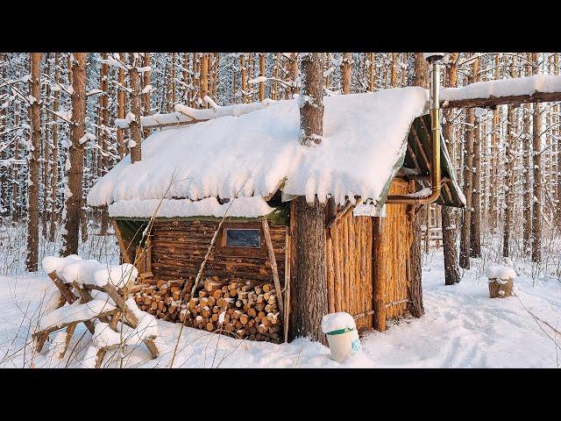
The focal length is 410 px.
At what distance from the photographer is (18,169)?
1062 inches

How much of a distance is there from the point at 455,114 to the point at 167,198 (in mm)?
9723

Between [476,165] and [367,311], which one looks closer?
[367,311]

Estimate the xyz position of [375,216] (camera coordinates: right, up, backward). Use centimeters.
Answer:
(184, -11, -793)

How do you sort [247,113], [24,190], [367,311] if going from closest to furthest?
[367,311] < [247,113] < [24,190]

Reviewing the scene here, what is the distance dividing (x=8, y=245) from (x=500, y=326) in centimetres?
1695

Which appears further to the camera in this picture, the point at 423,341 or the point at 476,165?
the point at 476,165

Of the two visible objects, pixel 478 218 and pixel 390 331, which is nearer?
pixel 390 331

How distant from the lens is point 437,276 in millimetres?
13203

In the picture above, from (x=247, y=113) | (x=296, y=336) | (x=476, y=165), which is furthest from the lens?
(x=476, y=165)

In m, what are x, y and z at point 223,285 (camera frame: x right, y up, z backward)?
(-1.03, -1.35, -7.36)

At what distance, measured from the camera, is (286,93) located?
2592cm

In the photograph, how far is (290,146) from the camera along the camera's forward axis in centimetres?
701

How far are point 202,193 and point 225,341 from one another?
2495 millimetres

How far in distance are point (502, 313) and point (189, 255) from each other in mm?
6428

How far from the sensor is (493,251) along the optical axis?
52.1ft

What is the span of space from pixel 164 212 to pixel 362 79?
57.3 ft

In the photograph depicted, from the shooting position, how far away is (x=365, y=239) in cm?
780

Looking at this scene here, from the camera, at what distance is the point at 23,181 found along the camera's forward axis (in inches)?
1120

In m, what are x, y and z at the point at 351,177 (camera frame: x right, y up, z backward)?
(1.00, 0.47, -5.80)

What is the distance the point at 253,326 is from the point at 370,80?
17.5 m

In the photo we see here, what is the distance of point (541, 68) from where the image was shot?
1695cm

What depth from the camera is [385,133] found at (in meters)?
6.57
